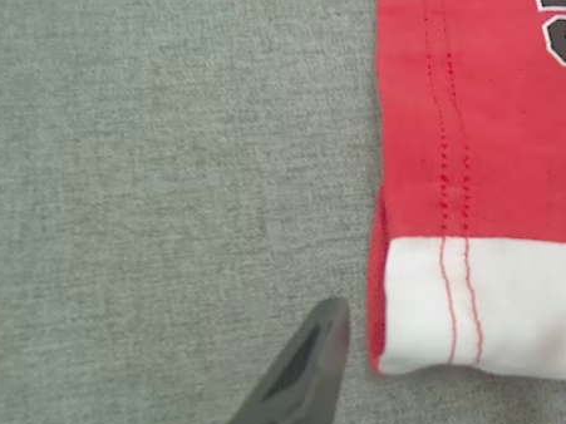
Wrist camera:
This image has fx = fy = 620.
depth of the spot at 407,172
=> around 12.5 cm
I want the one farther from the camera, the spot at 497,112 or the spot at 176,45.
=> the spot at 176,45
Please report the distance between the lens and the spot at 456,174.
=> around 12.5 cm
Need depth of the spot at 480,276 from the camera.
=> around 11.3 cm
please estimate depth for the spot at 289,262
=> around 13.3 cm
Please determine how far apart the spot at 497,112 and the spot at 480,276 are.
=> around 4.3 cm
